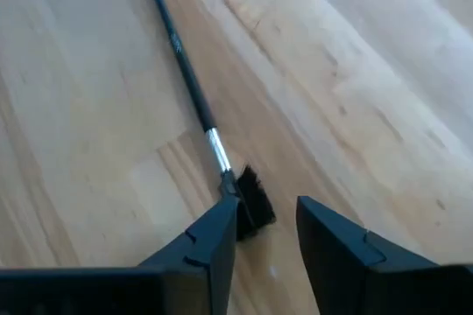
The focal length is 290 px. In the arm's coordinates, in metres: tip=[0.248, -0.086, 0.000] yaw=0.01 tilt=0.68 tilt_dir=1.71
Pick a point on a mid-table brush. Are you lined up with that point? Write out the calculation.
Mid-table brush: at (191, 79)
Where the gripper would land if lowered vertically: (271, 209)
Error right in the image ≈ -0.037 m
Error up in the image ≈ 0.064 m
Image right, in the arm's axes = (cos(yaw), sin(yaw)) = (cos(0.01), sin(0.01)) = (1.000, 0.010)
Image up, in the arm's axes = (-sin(yaw), cos(yaw)) = (-0.010, 1.000)
Move = error right × image right + error up × image up = -0.037 × (1.000, 0.010) + 0.064 × (-0.010, 1.000) = (-0.038, 0.064) m
Target = tip + move = (0.248, -0.086) + (-0.038, 0.064) = (0.210, -0.022) m
Distance to move = √((-0.038)² + 0.064²) = 0.074 m
Lined up (within 0.02 m)? 0.074 ≥ 0.02, so no
